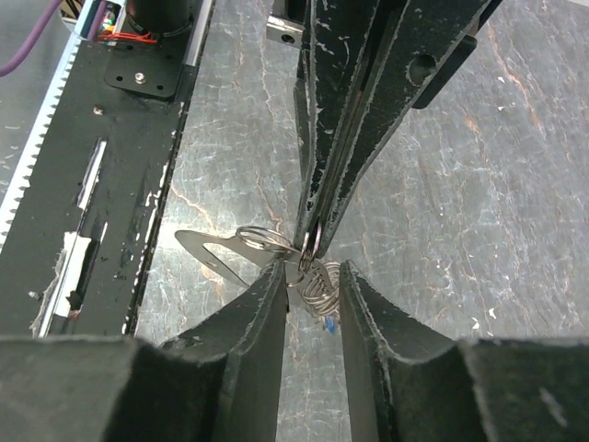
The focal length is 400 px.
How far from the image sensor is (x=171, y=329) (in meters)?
0.357

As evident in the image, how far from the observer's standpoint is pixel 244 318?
91mm

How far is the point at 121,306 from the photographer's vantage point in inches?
14.00

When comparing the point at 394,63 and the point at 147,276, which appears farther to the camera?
the point at 147,276

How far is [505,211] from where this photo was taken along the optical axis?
45.4 cm

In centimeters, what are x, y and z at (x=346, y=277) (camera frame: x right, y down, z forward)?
(1.6, 1.8, 12.4)

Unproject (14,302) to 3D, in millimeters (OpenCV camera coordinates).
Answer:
(-232, 68, 340)

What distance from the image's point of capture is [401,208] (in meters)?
0.432

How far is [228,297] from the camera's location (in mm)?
373

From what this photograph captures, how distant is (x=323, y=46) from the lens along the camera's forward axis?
116mm

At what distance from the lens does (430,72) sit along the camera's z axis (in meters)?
0.116

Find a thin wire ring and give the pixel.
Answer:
[310, 242]

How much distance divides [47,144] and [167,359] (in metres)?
0.420

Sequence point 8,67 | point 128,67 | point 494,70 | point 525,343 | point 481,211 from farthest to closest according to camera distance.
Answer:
point 494,70, point 481,211, point 128,67, point 8,67, point 525,343

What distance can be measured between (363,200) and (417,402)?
1.280ft

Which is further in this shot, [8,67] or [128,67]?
[128,67]

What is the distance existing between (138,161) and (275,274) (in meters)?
0.318

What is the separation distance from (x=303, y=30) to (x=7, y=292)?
13.17 inches
